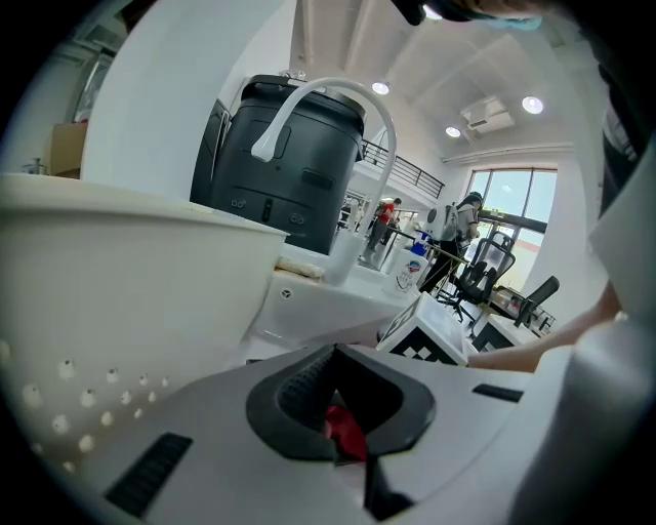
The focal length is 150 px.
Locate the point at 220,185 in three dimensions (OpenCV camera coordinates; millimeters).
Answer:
(-411, -302, 471)

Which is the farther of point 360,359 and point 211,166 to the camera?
point 211,166

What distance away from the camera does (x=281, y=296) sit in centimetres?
29.1

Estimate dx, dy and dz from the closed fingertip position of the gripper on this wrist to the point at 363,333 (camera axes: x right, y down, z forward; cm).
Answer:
(6.7, 10.4, 22.5)

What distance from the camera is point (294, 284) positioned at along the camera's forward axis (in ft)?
0.951

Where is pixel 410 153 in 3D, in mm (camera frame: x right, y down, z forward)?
(2825, -3975, 4404)

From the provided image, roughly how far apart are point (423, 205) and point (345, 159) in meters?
6.178

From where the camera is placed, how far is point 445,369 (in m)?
0.059

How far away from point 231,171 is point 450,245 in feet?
6.648

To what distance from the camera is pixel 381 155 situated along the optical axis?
4.605 m

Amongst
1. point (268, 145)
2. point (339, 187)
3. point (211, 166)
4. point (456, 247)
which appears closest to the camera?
point (268, 145)

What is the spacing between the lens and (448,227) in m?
1.485

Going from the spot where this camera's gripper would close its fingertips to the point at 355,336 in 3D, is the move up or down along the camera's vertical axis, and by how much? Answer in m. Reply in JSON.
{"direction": "down", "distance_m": 0.111}

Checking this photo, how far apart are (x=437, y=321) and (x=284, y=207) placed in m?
0.556

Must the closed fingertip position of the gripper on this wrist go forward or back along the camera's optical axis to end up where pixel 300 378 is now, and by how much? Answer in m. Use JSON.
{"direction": "back", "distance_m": 0.044}

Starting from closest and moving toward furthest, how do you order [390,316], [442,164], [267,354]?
[267,354], [390,316], [442,164]

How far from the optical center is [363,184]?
5.228 metres

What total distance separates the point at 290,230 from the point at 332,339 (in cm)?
41.7

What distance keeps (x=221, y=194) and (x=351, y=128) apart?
1.792ft

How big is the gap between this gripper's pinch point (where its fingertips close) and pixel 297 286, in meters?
0.195

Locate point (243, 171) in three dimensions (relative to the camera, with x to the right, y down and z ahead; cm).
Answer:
(-31.2, -33.7, 46.3)

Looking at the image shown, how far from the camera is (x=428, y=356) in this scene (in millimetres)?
104

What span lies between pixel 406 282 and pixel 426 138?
22.012 ft

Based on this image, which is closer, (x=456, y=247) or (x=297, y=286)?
(x=297, y=286)

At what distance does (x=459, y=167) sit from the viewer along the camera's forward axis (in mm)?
4143

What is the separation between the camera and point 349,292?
0.310 metres

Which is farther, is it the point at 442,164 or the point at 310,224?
the point at 442,164
